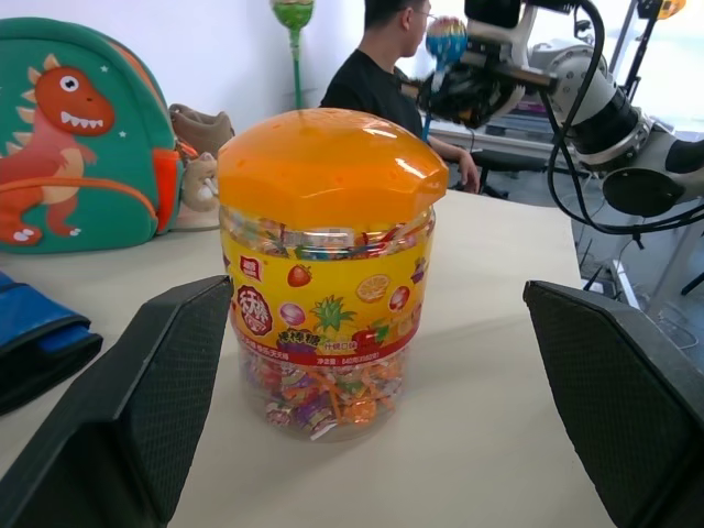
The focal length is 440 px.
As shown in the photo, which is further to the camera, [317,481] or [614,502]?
[317,481]

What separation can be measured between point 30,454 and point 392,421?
0.30m

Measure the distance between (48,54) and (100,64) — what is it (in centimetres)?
4.7

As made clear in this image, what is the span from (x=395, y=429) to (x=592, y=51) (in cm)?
33.8

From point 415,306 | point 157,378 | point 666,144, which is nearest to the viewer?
point 157,378

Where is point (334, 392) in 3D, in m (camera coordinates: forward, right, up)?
(0.280, -0.011, -0.082)

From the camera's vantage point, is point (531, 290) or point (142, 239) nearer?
point (531, 290)

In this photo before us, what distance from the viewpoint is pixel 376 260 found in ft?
0.76

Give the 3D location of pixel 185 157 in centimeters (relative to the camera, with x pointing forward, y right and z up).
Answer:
(57.7, -22.3, 14.5)

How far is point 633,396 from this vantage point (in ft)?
0.21

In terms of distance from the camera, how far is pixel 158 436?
0.06 m

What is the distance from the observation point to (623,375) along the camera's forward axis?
66mm

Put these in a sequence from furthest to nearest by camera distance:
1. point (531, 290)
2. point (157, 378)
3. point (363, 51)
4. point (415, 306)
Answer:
point (363, 51), point (415, 306), point (531, 290), point (157, 378)

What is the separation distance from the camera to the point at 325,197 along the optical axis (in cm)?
21.3

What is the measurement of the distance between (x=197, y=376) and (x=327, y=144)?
171 millimetres

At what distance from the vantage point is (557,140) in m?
0.38

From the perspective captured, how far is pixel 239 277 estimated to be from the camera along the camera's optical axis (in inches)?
10.08

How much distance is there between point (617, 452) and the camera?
6.8 centimetres

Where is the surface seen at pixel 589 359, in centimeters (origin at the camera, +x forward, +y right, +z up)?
(7.5, 4.2, -1.7)

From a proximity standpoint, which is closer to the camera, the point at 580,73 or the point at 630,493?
the point at 630,493

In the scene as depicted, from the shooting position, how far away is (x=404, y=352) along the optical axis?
0.29m

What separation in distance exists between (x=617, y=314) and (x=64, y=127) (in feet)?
1.90

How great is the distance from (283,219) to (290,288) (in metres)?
0.04
